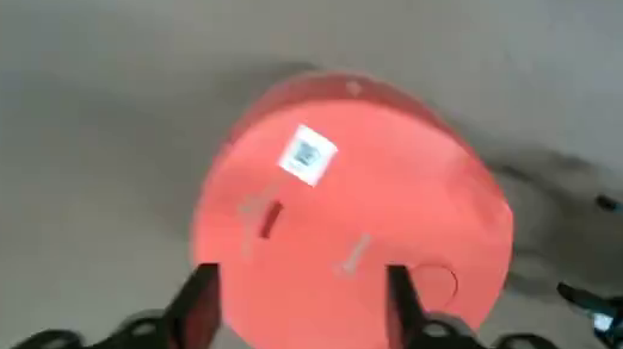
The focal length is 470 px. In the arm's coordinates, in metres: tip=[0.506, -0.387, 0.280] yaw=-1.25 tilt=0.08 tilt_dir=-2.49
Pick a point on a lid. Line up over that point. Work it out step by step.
Lid: pixel (339, 212)
Where the gripper would land: (312, 190)
Error right in the image ≈ 0.015 m
Error up in the image ≈ -0.013 m
Image right, in the arm's axes = (cos(yaw), sin(yaw)) = (cos(-1.25), sin(-1.25)) = (0.315, -0.949)
Image up, in the arm's axes = (-sin(yaw), cos(yaw)) = (0.949, 0.315)
Move = error right × image right + error up × image up = 0.015 × (0.315, -0.949) + (-0.013) × (0.949, 0.315) = (-0.008, -0.018) m
New position = tip + move = (0.506, -0.387) + (-0.008, -0.018) = (0.498, -0.405) m
Distance to move = √((-0.008)² + (-0.018)²) = 0.01970 m
Already lined up (within 0.02 m)? 0.01970 < 0.02, so yes
